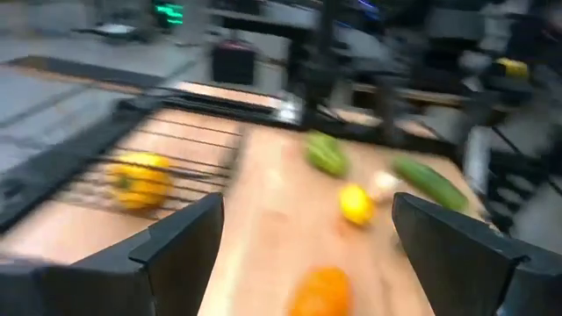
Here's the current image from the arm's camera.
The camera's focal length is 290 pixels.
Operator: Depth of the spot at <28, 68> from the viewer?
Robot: Around 292.1 centimeters
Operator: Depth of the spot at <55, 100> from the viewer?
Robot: Around 242.3 centimeters
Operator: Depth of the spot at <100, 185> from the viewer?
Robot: Around 45.1 centimeters
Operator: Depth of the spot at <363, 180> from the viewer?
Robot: Around 56.4 centimeters
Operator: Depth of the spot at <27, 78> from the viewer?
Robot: Around 273.2 centimeters
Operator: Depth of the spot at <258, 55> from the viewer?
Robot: Around 299.8 centimeters
